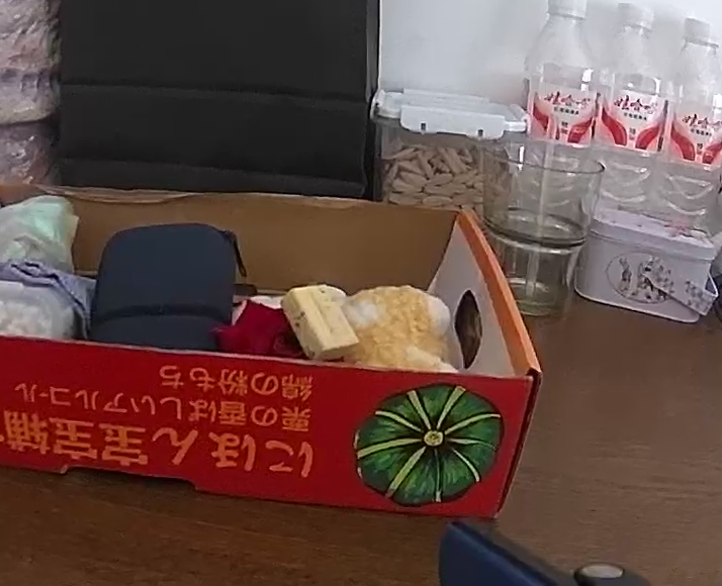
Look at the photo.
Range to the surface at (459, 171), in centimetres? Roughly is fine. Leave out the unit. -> 57
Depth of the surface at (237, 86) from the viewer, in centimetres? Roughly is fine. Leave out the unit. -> 57
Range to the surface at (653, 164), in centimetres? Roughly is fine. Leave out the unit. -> 61
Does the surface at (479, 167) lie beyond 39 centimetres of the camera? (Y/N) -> Y
